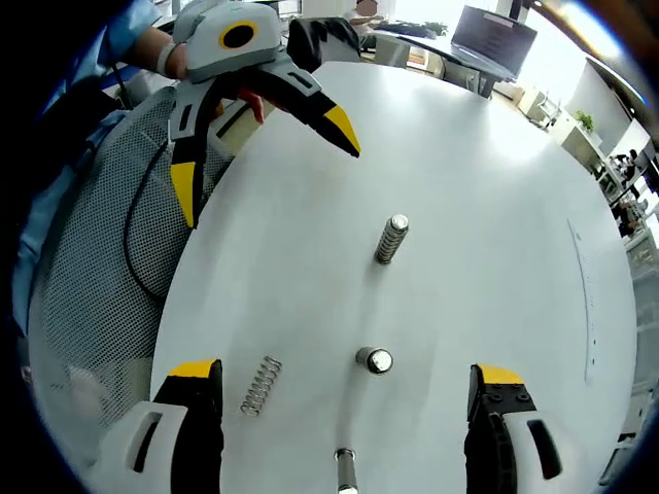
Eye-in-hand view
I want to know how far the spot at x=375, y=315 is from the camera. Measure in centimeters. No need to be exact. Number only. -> 17
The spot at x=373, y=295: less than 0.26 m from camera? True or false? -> True.
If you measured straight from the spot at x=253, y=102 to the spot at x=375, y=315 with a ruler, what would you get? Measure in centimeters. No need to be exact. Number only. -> 26
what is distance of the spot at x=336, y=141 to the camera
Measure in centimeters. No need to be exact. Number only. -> 17
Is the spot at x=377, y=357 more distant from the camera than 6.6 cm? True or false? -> True.
